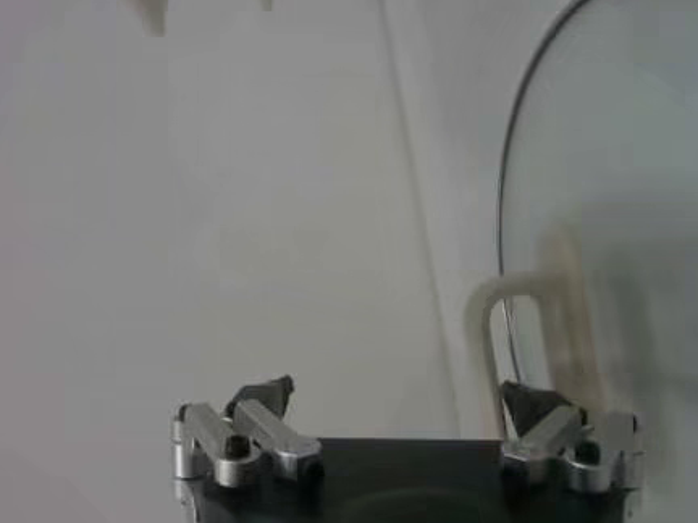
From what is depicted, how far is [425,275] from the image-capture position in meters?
0.59

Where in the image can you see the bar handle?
(543, 318)

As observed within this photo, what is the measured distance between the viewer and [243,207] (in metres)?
0.58

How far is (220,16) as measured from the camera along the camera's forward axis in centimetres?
58.2

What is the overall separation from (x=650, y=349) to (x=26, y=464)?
618 mm

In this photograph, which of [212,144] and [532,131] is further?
[212,144]

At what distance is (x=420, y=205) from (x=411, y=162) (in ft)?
0.16

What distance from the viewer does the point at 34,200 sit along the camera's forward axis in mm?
578

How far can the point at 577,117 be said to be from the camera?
238mm

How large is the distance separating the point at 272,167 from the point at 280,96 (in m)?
0.08

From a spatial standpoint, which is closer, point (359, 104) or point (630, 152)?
point (630, 152)

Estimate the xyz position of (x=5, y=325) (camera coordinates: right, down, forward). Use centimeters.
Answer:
(-36.2, 6.7, 57.8)

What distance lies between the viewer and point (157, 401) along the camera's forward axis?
58.3 cm

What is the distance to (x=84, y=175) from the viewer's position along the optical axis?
1.900ft

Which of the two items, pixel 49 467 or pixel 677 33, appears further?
pixel 49 467

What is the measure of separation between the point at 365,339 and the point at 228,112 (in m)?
0.29

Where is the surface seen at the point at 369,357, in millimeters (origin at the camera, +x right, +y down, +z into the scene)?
(23, 106, 590)

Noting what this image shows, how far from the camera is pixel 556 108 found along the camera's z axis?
0.25 meters
